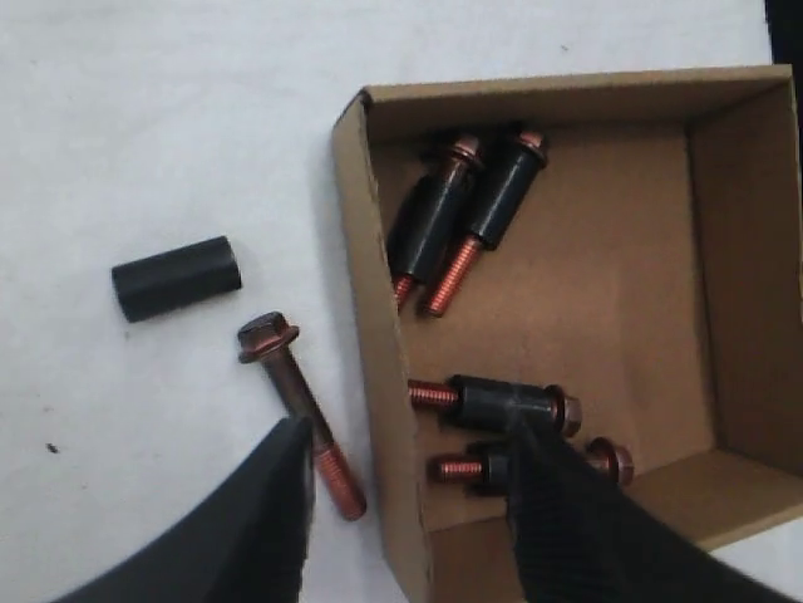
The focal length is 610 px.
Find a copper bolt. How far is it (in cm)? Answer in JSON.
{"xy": [469, 250], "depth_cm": 20.5}
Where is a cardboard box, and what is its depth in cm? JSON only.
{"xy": [640, 288], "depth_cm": 24.0}
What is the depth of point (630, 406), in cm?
24.1
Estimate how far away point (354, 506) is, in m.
0.202
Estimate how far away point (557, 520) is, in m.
0.085
